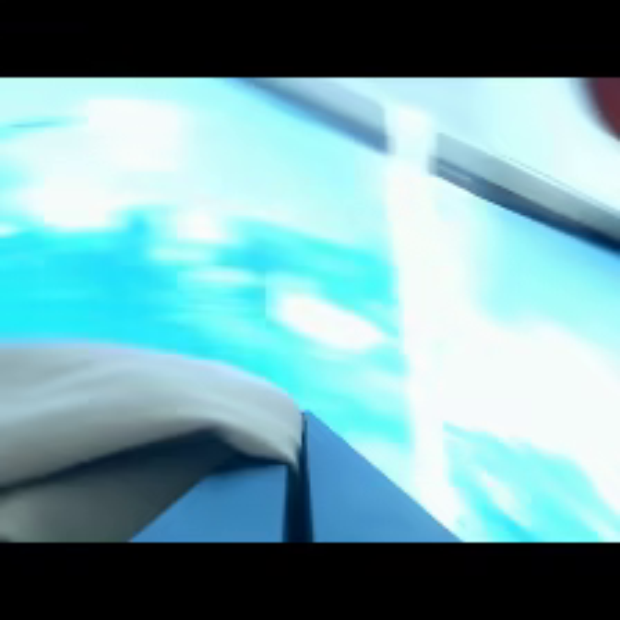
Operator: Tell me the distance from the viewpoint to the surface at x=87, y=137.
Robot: 26.8 inches
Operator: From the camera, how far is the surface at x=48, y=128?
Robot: 26.0 inches
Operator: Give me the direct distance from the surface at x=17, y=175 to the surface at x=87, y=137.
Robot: 3.7 inches
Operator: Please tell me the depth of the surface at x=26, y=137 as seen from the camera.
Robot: 25.3 inches
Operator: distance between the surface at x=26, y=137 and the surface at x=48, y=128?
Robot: 1.1 inches
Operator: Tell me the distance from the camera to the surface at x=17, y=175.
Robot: 24.4 inches
